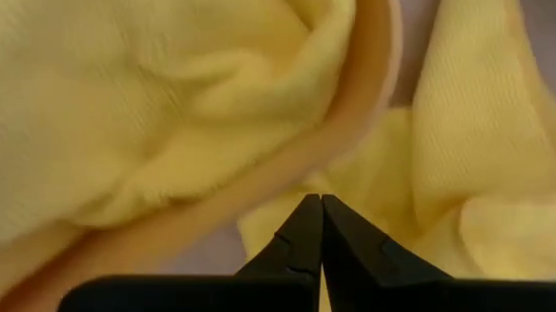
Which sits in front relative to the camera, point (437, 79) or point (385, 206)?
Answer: Point (437, 79).
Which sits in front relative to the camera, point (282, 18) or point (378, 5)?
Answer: Point (378, 5).
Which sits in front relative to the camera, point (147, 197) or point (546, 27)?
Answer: Point (147, 197).
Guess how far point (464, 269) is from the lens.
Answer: Approx. 4.9 inches.
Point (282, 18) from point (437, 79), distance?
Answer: Approx. 2.9 inches.
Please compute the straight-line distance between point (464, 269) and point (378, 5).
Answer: Approx. 4.1 inches.
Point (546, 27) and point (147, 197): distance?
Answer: Approx. 8.6 inches.
